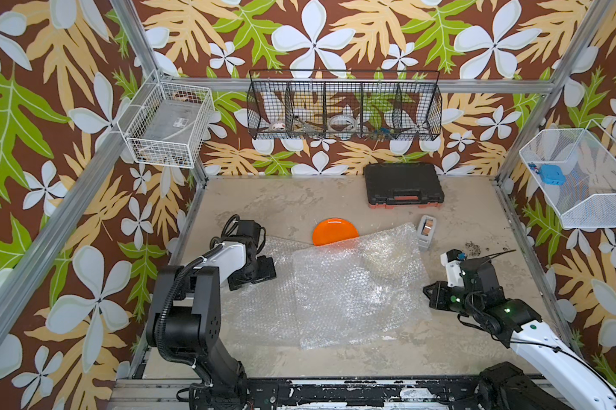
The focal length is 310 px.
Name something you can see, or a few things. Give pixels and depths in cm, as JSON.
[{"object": "black tool case", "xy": [391, 185], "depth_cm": 120.8}, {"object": "black wire basket", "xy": [289, 105], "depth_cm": 98.3}, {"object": "blue small object", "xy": [553, 174], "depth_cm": 87.4}]
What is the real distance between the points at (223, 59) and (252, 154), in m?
0.363
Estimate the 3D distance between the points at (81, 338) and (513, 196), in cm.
138.0
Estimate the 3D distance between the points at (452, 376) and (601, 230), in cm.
52.9
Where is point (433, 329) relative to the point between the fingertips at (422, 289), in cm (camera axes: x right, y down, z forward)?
3.8, 11.8, 2.9
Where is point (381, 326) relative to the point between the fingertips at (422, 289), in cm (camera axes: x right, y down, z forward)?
-10.8, 9.7, -0.2
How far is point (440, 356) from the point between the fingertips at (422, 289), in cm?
18.0
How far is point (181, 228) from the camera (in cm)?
112.9
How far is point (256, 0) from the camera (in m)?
0.785
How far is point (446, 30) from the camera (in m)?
0.844
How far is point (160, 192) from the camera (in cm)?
98.7
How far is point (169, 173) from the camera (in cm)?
104.7
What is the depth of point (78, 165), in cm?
66.1
